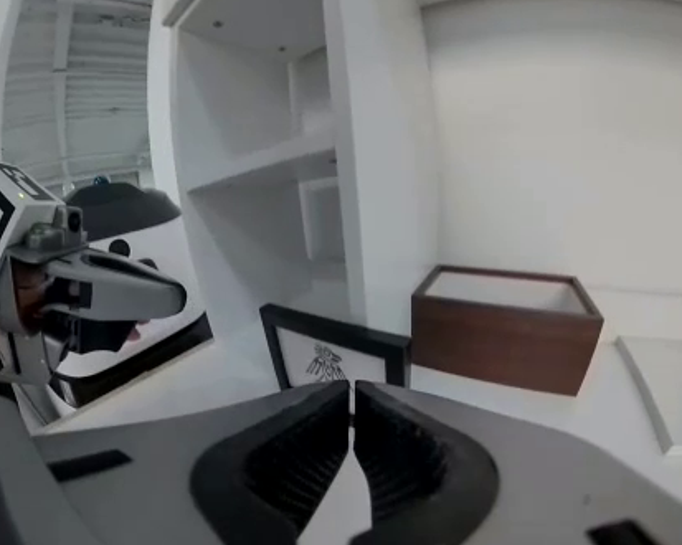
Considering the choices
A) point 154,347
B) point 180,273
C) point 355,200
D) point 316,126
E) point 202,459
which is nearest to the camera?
point 202,459

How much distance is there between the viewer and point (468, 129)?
29.5cm

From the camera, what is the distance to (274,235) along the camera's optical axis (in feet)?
1.455

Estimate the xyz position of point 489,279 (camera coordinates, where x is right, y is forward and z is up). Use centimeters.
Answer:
(20.2, 30.7, -1.2)

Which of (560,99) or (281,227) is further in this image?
(281,227)

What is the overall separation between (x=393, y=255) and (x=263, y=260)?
27.7 cm

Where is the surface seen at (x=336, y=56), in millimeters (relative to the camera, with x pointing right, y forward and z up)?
(-5, 134, 143)

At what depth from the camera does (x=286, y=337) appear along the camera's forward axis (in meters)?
0.247

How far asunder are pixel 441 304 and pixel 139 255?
672 mm

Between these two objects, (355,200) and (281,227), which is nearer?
(355,200)

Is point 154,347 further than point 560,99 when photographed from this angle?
Yes

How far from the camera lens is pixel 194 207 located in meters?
0.315

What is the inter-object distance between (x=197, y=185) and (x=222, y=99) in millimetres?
156

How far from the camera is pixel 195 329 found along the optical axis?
0.677 meters

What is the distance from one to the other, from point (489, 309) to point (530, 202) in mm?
180

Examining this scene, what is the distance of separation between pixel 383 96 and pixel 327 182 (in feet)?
1.001

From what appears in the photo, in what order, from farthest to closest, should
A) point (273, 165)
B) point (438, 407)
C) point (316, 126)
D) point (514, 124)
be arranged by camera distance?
1. point (316, 126)
2. point (514, 124)
3. point (273, 165)
4. point (438, 407)

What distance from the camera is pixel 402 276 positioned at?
244 millimetres

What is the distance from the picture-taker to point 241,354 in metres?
0.357

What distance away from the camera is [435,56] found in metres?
0.281

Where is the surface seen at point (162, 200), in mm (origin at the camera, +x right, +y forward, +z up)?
(-501, 606, 194)

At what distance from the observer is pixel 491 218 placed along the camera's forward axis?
31.7 cm

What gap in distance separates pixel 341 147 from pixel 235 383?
302 mm
